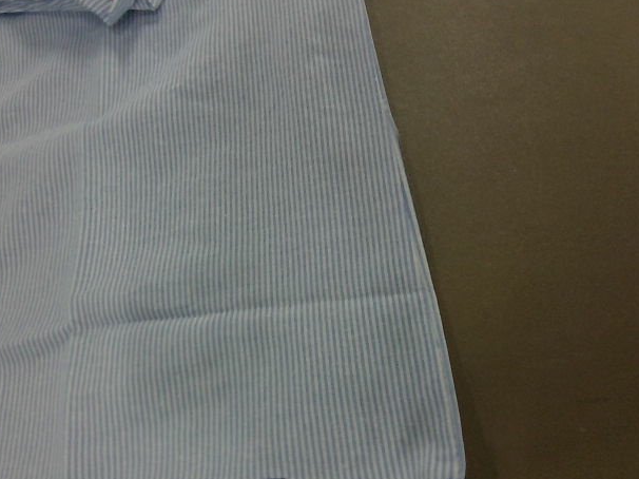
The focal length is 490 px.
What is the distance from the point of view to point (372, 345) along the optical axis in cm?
19.1

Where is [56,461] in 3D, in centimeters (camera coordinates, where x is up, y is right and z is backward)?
(-9.2, -10.9, -20.1)

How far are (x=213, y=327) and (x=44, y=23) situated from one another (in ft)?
0.721

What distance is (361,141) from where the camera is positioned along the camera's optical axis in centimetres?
22.1

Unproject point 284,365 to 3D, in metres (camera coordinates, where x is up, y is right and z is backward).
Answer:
(-0.051, -0.014, -0.196)

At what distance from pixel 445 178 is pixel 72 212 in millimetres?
181

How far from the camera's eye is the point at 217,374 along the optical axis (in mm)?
201

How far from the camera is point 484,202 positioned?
201 mm

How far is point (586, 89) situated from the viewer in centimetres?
20.7

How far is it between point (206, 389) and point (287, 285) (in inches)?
2.13

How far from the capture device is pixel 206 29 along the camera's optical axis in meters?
0.261

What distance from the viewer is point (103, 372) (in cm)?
21.0

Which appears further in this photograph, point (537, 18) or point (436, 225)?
point (537, 18)

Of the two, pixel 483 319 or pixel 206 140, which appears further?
pixel 206 140

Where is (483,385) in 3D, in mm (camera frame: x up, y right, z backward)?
(-54, 61, -179)

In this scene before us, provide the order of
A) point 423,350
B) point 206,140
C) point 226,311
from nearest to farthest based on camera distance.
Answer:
point 423,350
point 226,311
point 206,140

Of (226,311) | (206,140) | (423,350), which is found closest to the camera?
(423,350)

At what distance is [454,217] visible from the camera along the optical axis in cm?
20.2

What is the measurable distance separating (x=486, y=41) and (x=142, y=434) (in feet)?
0.751

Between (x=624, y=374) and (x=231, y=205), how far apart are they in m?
0.170

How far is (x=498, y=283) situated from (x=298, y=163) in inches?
3.95

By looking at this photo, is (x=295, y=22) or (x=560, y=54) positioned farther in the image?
(x=295, y=22)

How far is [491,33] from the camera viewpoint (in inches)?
8.89
